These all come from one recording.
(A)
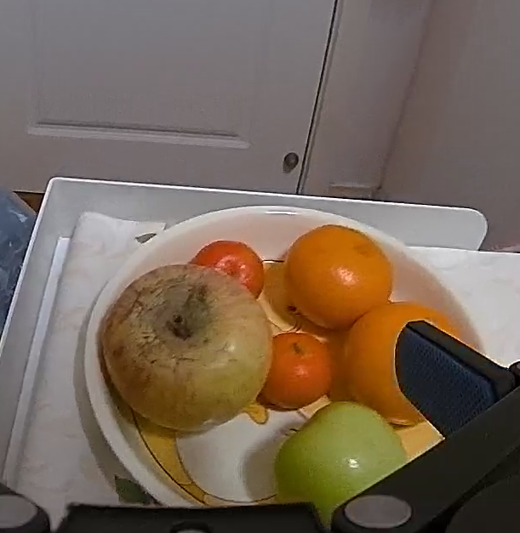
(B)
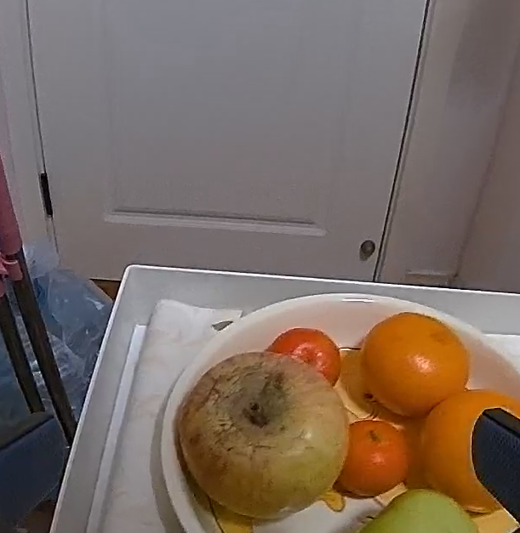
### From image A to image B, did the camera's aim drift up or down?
Up

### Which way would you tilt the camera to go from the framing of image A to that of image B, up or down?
Up

